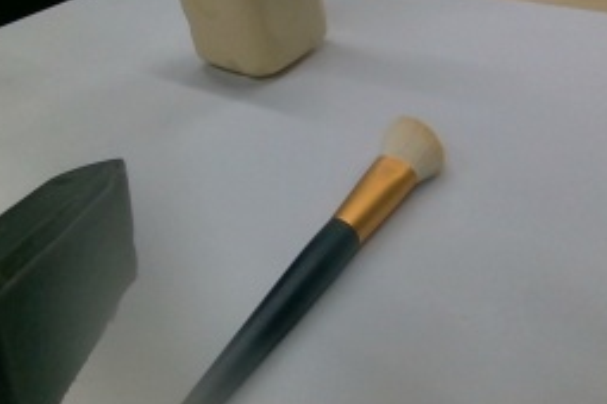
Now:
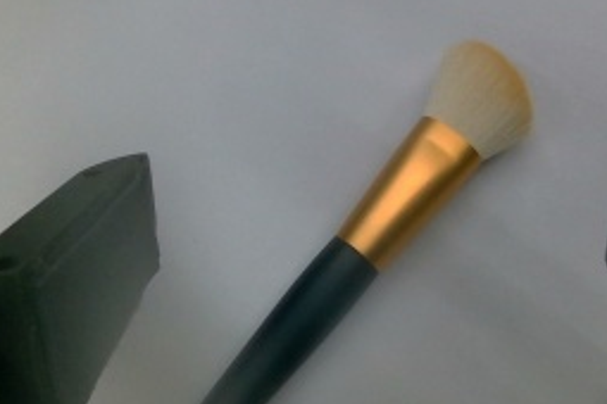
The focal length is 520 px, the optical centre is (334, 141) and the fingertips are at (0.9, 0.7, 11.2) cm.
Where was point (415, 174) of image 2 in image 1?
[378, 182]
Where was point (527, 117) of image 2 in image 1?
[440, 149]
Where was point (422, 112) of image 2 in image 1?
[377, 155]
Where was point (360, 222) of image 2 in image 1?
[346, 209]
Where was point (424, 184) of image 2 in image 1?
[385, 187]
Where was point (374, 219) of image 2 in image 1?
[355, 207]
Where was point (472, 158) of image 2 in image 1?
[411, 175]
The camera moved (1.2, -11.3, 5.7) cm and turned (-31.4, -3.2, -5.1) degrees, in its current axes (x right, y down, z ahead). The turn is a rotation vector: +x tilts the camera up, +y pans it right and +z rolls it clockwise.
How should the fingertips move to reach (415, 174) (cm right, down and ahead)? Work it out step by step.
In image 1: (378, 182)
Lens distortion: small
With the camera's turn undone = (378, 182) rotated by (31.4, 3.2, 5.1) degrees = (425, -117)
Disparity in y = -117 - 174 = -291 px
Pixels from centre = -117 - 141 = -258 px
Depth = (focal length · move down - pixels from centre · move ahead) / disparity = (520 · (-11.3) - (-258) · 5.7) / (-291) = (-5876 - (-1470.6)) / (-291) = -4405.4 / (-291) = 15.1 cm
Right of the camera = (x - centre x) · depth / focal length = (415 - 334) · 15.1 / 520 = 2.4 cm
Down from the camera = (y - centre y) · depth / focal length = (174 - 141) · 15.1 / 520 = 1.0 cm
From the fingertips = (right, down, depth) - fingertips = (2.4, 1.0, 15.1) - (0.9, 0.7, 11.2) = (1.5, 0.3, 3.9) cm
Between the fingers? no
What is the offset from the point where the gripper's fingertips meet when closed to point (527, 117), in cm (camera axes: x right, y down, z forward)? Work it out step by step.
In image 1: (440, 149)
Lens distortion: small
With the camera's turn undone = (440, 149) rotated by (31.4, 3.2, 5.1) degrees = (503, -154)
Disparity in y = -154 - 117 = -271 px
Pixels from centre = -154 - 141 = -295 px
Depth = (focal length · move down - pixels from centre · move ahead) / disparity = (520 · (-11.3) - (-295) · 5.7) / (-271) = (-5876 - (-1681.5)) / (-271) = -4194.5 / (-271) = 15.5 cm
Right of the camera = (x - centre x) · depth / focal length = (527 - 334) · 15.5 / 520 = 5.8 cm
Down from the camera = (y - centre y) · depth / focal length = (117 - 141) · 15.5 / 520 = -0.7 cm
From the fingertips = (right, down, depth) - fingertips = (5.8, -0.7, 15.5) - (0.9, 0.7, 11.2) = (4.9, -1.4, 4.3) cm
Between the fingers? no
